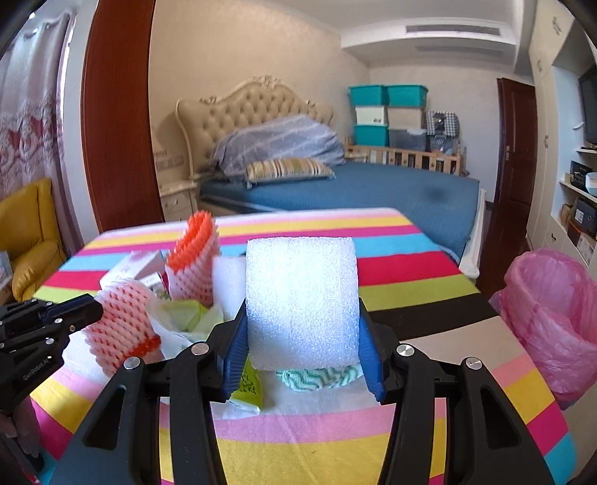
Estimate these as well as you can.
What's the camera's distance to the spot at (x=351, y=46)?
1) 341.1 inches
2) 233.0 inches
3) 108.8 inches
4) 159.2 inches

3

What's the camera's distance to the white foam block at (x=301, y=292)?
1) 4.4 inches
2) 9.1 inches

1

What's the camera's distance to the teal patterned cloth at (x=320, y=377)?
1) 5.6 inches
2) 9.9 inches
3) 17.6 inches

1

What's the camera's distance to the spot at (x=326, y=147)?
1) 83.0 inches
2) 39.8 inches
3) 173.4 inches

1

